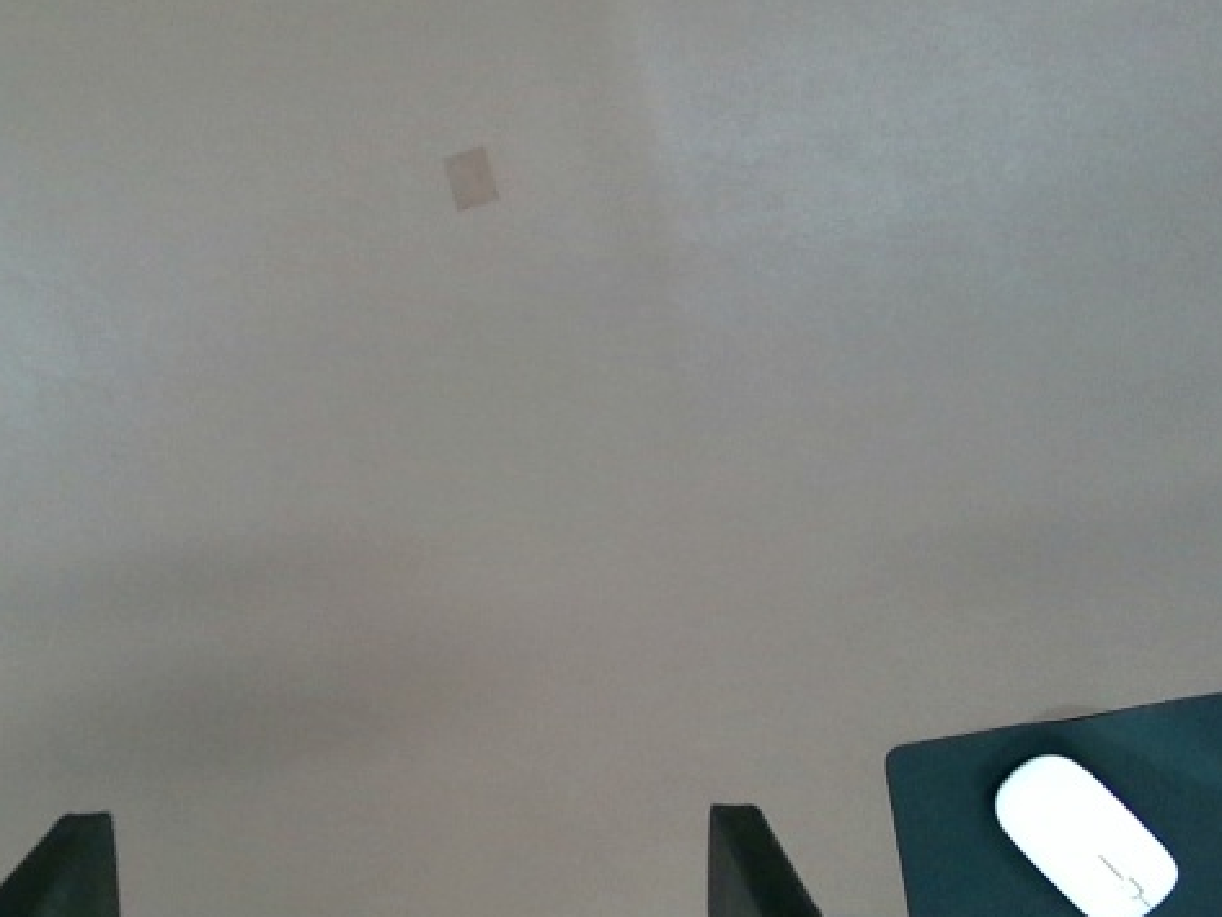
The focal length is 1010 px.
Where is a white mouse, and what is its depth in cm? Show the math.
Position in the image: (1060, 814)
Edges: (1014, 770), (1153, 909)
Apparent span = √((1153 - 1014)² + (909 - 770)²) = 197 px
Physical span ≈ 11.0 cm
Depth = focal length × physical span / apparent span = 1010 × 11.0 / 197 = 56.4 cm
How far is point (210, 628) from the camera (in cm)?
57.3
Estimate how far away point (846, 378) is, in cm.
54.1
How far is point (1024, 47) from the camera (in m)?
0.517
